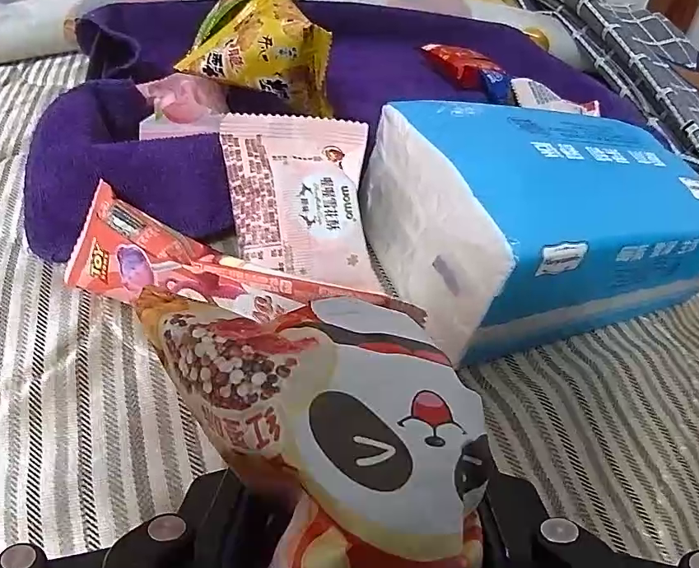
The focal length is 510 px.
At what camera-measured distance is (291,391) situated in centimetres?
7.5

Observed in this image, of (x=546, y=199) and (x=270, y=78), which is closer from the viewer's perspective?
(x=546, y=199)

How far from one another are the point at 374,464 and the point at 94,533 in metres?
0.086

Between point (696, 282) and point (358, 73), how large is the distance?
0.236 meters

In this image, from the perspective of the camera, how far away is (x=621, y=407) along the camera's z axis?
0.163 metres

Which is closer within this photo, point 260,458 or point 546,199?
point 260,458

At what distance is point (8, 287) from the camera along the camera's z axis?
0.507 feet

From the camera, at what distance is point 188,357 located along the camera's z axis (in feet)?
0.283

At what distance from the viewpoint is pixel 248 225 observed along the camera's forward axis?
164 mm

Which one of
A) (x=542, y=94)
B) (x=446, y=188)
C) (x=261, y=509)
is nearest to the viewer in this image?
(x=261, y=509)

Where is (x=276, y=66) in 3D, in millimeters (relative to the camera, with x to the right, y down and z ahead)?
(-32, -95, 205)

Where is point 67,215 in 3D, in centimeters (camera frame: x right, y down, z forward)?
(-10.1, -2.5, 16.1)

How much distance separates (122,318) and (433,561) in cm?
13.0

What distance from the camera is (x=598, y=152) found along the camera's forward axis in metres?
0.171

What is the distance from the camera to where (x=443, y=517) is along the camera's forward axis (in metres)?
0.065

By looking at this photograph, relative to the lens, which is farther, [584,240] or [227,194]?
[227,194]

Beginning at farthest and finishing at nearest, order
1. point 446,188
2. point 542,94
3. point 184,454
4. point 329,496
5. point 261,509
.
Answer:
point 542,94 → point 446,188 → point 184,454 → point 261,509 → point 329,496

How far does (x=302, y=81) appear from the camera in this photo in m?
0.215

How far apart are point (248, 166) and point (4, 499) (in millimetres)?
129

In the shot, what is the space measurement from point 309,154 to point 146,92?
0.104m

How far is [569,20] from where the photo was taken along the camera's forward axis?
1.451ft

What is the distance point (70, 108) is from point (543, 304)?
0.609 ft

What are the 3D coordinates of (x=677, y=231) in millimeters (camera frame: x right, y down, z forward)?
(117, -20, 155)
